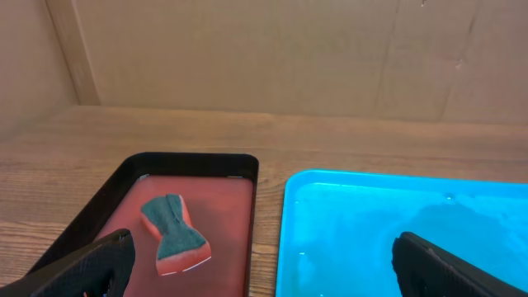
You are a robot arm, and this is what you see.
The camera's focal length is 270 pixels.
vertical offset of the sponge from the tool axis in the gripper's frame? [centimeters]
12.7 down

How far left/right must the TCP travel to sit in line with the sponge? [centimeters]
7.7 to the left

How far must I push the gripper forward so the fingertips line up with the sponge? [centimeters] Digits only.
11.6

